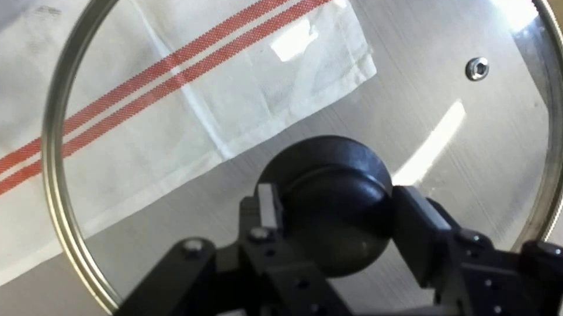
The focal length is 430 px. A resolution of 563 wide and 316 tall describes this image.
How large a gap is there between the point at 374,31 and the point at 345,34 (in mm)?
21

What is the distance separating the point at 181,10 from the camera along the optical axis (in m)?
0.304

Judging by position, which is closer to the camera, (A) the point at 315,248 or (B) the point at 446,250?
(B) the point at 446,250

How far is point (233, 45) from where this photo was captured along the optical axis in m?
0.317

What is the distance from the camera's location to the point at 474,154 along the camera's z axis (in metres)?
0.370

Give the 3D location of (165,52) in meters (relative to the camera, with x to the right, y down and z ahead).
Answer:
(-0.086, -0.078, 0.313)

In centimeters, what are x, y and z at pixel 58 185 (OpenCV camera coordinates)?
(-10.8, 1.3, 20.0)

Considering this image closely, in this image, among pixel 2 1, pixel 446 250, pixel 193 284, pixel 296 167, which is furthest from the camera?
pixel 2 1

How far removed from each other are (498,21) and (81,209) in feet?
1.186

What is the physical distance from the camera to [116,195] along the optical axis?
349 mm

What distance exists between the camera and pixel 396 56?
0.333 meters

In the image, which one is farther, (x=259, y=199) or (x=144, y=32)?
(x=144, y=32)

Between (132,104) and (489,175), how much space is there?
30.2 centimetres

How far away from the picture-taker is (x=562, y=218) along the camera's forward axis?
1.327 feet

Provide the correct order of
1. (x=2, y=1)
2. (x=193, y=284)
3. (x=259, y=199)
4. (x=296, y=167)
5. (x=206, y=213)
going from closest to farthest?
1. (x=193, y=284)
2. (x=259, y=199)
3. (x=296, y=167)
4. (x=2, y=1)
5. (x=206, y=213)

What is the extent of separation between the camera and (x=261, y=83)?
0.329 metres

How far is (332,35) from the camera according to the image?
1.056 ft

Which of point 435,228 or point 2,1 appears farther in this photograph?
point 2,1

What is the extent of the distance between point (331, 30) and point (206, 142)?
128mm

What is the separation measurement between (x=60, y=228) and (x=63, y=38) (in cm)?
16.5

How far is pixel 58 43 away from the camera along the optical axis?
0.997 ft

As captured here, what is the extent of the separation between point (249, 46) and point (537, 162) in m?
0.263

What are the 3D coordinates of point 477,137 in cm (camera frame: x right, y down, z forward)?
(16.1, -1.6, 36.5)
